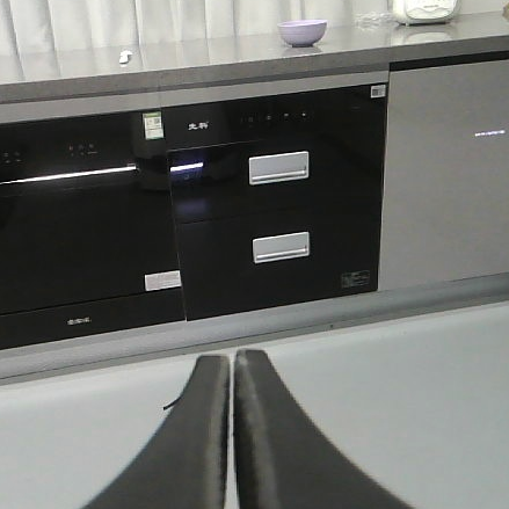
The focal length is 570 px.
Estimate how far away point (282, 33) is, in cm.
151.4
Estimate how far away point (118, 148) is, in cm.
140.8
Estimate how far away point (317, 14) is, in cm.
196.6
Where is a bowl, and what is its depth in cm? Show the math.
Location: (300, 33)
Opposite edges: (281, 33), (322, 33)
Apparent span = 322 - 281 = 41 px
True span ≈ 10.8 cm
Distance = focal length × true span / apparent span = 570 × 10.8 / 41 = 150.1 cm
